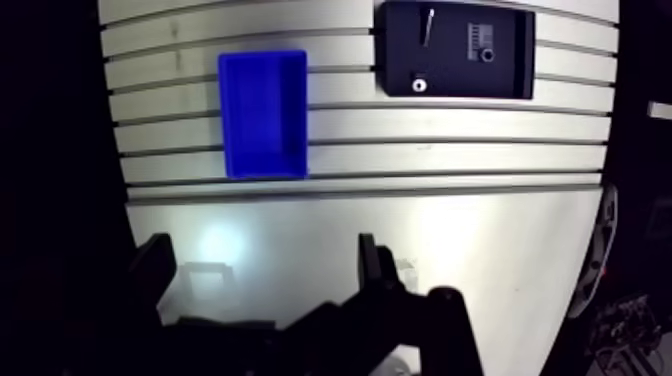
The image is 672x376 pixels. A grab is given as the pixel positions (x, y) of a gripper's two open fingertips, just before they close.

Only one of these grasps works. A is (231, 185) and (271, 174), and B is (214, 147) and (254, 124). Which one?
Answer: B

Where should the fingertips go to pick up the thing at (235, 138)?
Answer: [[211, 122], [253, 111]]

